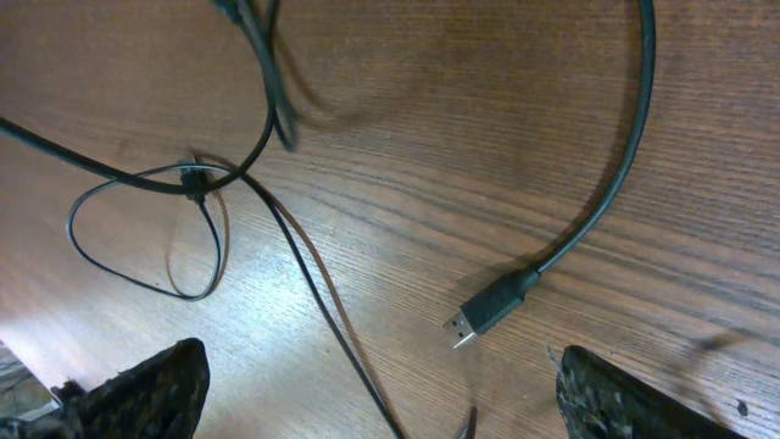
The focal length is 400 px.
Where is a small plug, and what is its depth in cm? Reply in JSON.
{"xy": [494, 303], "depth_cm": 17.6}
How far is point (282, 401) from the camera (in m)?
0.276
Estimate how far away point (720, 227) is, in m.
0.132
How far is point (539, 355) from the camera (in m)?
0.173
